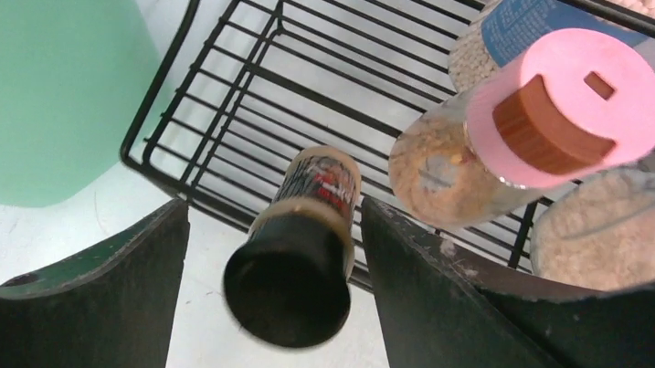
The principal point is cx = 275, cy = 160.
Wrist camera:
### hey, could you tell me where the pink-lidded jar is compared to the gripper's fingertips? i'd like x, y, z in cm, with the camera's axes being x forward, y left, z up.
[-3.1, -8.8, 3.4]

